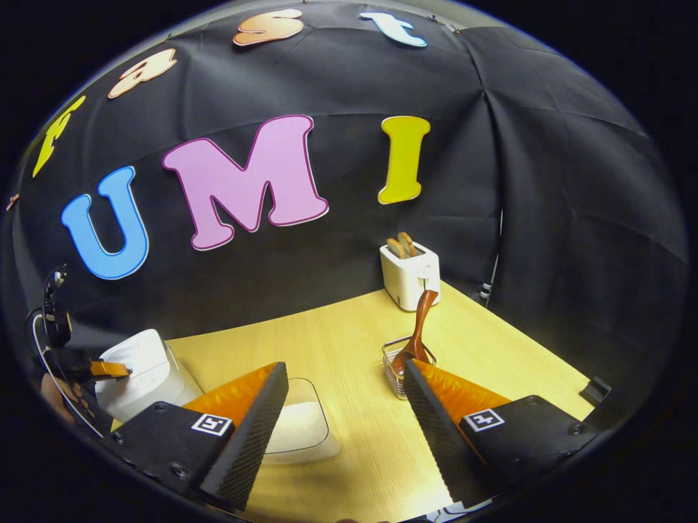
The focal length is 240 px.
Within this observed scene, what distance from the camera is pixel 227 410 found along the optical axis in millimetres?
77

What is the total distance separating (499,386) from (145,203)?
0.903 metres

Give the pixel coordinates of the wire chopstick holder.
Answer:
[399,359]

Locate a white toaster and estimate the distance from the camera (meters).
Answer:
(409, 272), 0.600 meters

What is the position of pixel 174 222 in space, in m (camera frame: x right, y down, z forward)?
(-0.418, -0.111, 0.443)

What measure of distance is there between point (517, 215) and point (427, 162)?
35.9cm

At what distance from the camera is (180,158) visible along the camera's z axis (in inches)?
14.73

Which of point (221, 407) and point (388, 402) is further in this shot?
point (388, 402)

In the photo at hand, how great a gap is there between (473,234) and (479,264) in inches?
5.28

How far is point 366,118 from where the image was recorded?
499 mm

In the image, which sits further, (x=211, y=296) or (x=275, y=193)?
(x=211, y=296)

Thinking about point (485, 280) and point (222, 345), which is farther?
point (485, 280)

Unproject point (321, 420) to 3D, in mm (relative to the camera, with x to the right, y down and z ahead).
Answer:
(-46, 337, 342)

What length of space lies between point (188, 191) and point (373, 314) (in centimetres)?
61.7

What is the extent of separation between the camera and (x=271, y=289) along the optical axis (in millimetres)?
648

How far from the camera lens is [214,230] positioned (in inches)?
19.47

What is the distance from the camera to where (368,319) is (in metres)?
0.648

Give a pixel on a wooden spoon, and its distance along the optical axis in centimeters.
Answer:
[419,330], 39.5 centimeters

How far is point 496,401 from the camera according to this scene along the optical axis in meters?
0.076

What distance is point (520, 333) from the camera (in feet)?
1.471

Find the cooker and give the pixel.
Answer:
[142,367]
